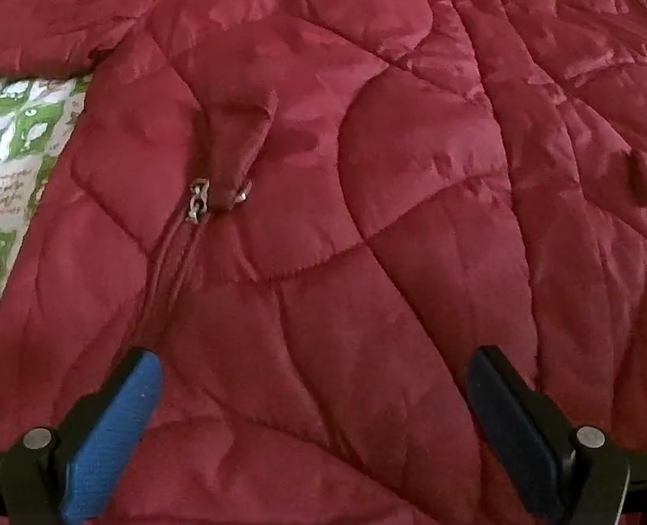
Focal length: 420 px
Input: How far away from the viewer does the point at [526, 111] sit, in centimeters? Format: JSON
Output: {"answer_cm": 20.2}
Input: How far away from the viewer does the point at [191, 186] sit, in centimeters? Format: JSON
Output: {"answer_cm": 18.1}
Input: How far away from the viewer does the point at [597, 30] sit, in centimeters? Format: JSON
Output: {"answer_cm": 22.5}
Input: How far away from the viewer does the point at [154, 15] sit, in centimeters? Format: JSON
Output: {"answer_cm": 21.6}
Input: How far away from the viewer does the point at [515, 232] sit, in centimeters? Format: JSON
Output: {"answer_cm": 18.1}
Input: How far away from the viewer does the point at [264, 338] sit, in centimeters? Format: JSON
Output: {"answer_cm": 15.9}
